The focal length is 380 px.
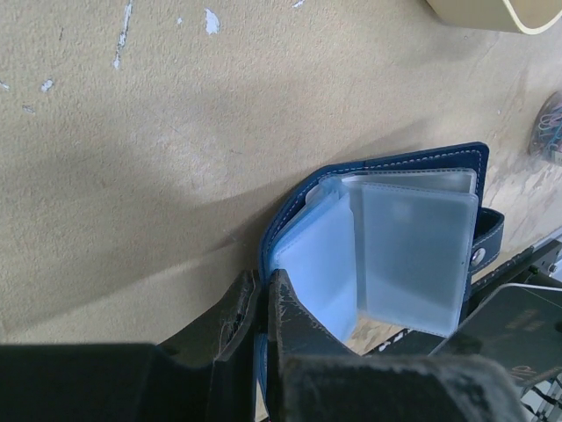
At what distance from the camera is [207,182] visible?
0.15 meters

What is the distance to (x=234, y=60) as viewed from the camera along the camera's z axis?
133 mm

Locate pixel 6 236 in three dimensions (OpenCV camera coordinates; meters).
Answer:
(-0.082, 0.008, 0.113)

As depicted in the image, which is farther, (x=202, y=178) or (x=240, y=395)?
(x=202, y=178)

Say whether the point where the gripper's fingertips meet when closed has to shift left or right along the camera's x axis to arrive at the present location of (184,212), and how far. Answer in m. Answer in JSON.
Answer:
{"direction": "left", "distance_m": 0.031}

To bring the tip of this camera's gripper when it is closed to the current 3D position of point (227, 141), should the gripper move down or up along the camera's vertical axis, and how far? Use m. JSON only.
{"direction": "up", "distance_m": 0.053}

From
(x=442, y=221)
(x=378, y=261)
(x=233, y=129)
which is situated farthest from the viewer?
(x=378, y=261)

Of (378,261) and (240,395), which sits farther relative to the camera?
(378,261)

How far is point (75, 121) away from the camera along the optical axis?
0.367 feet

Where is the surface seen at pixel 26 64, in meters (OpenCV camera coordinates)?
(-0.067, -0.039, 0.100)

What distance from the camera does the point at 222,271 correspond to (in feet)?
0.56

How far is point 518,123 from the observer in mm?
288

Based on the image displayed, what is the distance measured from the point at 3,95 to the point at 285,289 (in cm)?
9.4

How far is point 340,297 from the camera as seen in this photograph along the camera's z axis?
18.7cm

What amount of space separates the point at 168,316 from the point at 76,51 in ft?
0.35

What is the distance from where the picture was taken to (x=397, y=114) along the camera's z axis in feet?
0.65

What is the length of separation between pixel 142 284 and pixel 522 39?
0.889 ft

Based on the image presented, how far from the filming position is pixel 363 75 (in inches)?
6.77

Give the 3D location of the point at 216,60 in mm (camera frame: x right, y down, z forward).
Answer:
(-22, -51, 129)

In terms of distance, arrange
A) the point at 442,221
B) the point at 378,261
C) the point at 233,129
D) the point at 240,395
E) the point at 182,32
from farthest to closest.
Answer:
the point at 378,261
the point at 442,221
the point at 233,129
the point at 182,32
the point at 240,395

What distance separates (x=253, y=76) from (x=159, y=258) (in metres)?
0.08

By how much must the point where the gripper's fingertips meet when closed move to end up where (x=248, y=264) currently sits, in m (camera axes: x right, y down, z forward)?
(-0.010, -0.002, 0.029)

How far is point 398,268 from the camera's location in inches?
7.24

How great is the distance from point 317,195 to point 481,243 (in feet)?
0.28

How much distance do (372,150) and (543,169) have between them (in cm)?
26.7

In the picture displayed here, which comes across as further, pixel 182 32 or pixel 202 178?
pixel 202 178

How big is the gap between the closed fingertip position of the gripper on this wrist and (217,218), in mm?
32
